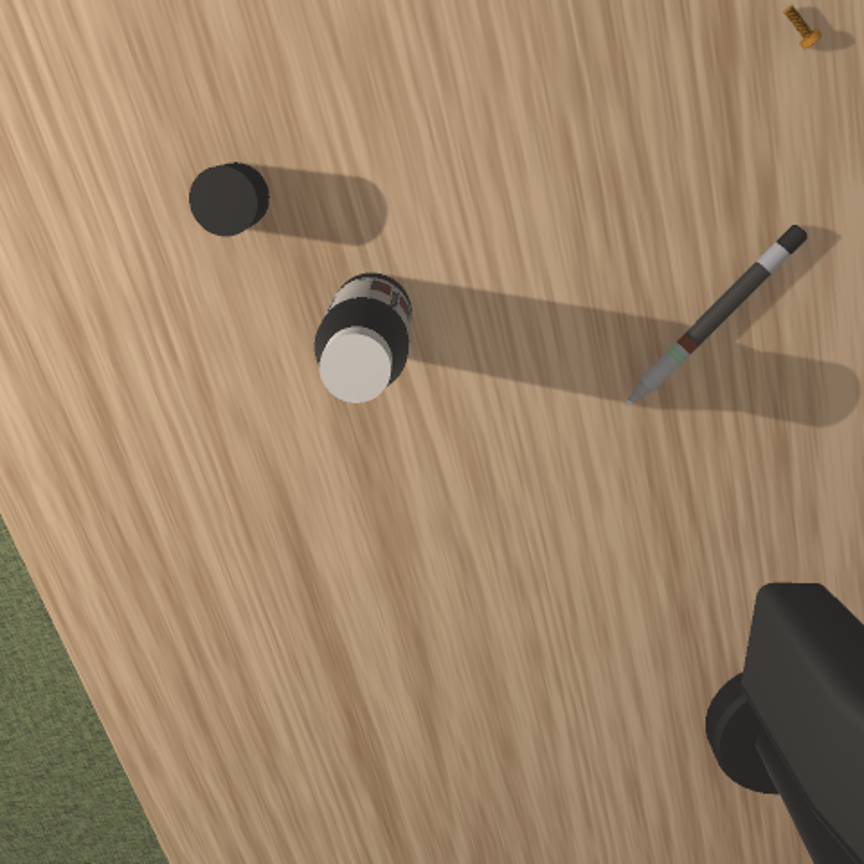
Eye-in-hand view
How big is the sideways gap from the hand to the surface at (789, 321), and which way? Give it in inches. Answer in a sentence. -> In the left-right direction, the surface at (789, 321) is displaced from the claw by 8in to the right.
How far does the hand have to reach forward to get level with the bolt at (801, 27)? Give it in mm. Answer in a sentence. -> Projected onto the approach axis, the distance from the fingertips to the bolt at (801, 27) comes to 342mm.
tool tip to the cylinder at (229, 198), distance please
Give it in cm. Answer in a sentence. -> Measured from the fingertips, the cylinder at (229, 198) is 33cm away.
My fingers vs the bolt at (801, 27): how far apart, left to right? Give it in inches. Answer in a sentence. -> Seen from the wrist camera, the bolt at (801, 27) is offset from the fingertips by 8in to the right.
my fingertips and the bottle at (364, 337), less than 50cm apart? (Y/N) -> Y.
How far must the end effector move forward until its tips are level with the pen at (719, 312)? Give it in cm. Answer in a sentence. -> The along-axis distance from the fingertips to the pen at (719, 312) works out to 34cm.
